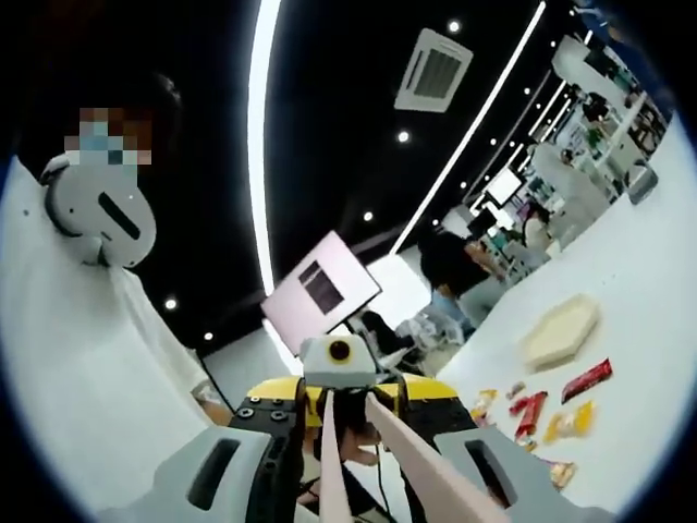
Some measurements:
Quick check: how far is the spot at (541,356) from the spot at (508,148) in meters?

about 6.50 m

What's the depth of the spot at (246,242) in this frame in meters?

about 2.77 m

Please tell me the depth of the spot at (541,356) as seen from the camera. [meters]

about 0.31 m

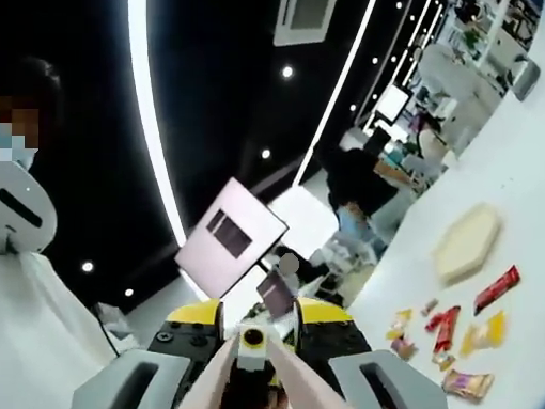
Quick check: how far is the spot at (258,355) from the spot at (320,101) in meters?

about 4.27 m

What's the depth of the spot at (258,355) in this frame in meters?

about 0.20 m

Please tell me the depth of the spot at (320,101) as seen from the camera. [meters]

about 3.84 m

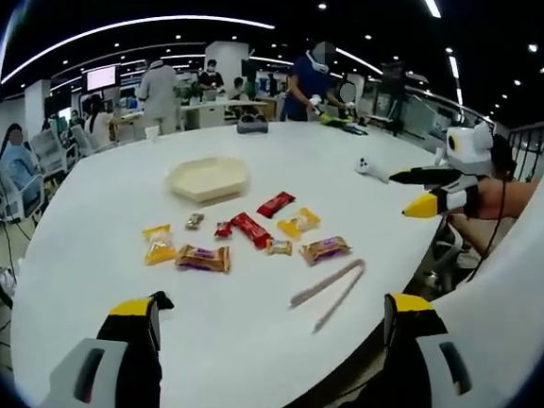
Quick check: how far is the spot at (205,110) from the spot at (144,188) in meters?

about 2.56 m

What's the depth of the spot at (225,58) in this frame in meters?

about 4.53 m

Please tell me the depth of the spot at (307,327) as seen from the camera. [meters]

about 0.21 m

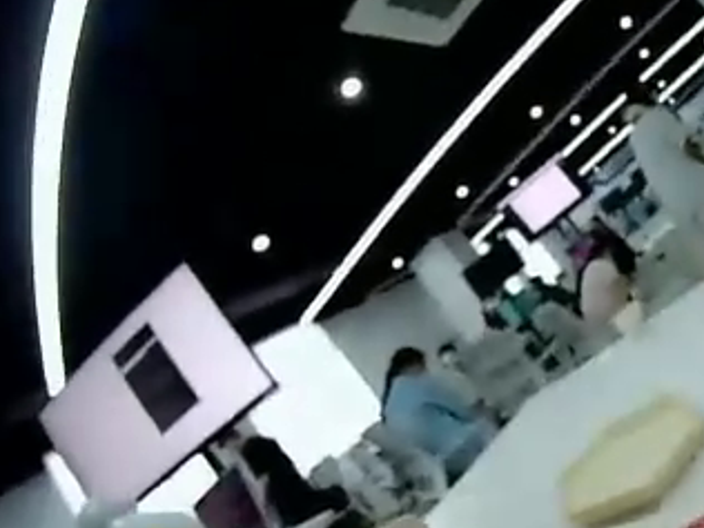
Quick check: how far is the spot at (384,12) from the spot at (582,12) in meters?

about 2.96 m

What's the depth of the spot at (404,297) in this frame in meters?

about 6.39 m

Please tell me the depth of the spot at (582,12) as seen from the camera. [meters]

about 3.87 m

